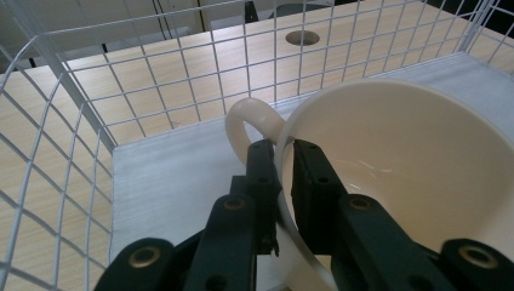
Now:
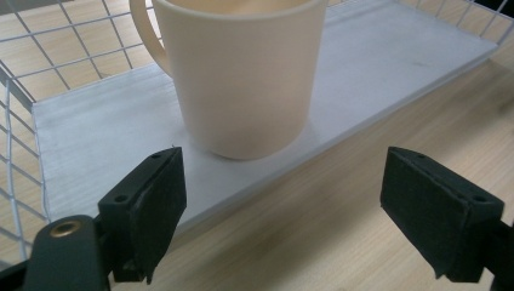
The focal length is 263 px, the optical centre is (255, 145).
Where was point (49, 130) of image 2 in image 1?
[123, 177]
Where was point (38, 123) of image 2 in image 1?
[116, 168]
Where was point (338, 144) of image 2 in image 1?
hidden
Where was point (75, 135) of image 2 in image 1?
[144, 185]
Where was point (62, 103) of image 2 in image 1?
[137, 150]
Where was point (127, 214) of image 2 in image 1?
on the gripper
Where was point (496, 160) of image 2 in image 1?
out of view
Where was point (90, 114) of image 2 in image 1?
[158, 165]
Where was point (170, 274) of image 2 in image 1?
out of view
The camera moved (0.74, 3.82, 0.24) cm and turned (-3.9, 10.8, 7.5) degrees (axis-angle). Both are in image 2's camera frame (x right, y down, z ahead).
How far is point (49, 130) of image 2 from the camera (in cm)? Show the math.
Match in image 1: (123, 177)
Lens distortion: small
Without the rotation = (123, 177) rotated by (3.9, -10.8, -7.5) degrees = (60, 184)
Shift in y = 184 - 130 = 54 px
Pixels from centre = 184 - 145 = 39 px
Depth = (focal length * move down - pixels from centre * move ahead) / shift = (263 * 3.82 - 39 * 0.24) / 54 = (1004.66 - 9.36) / 54 = 995.3 / 54 = 18.4 cm
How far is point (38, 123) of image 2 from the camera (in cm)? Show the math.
Match in image 1: (116, 168)
Lens distortion: small
Without the rotation = (116, 168) rotated by (3.9, -10.8, -7.5) degrees = (50, 175)
Shift in y = 175 - 123 = 52 px
Pixels from centre = 175 - 145 = 30 px
Depth = (focal length * move down - pixels from centre * move ahead) / shift = (263 * 3.82 - 30 * 0.24) / 52 = (1004.66 - 7.2) / 52 = 997.46 / 52 = 19.2 cm
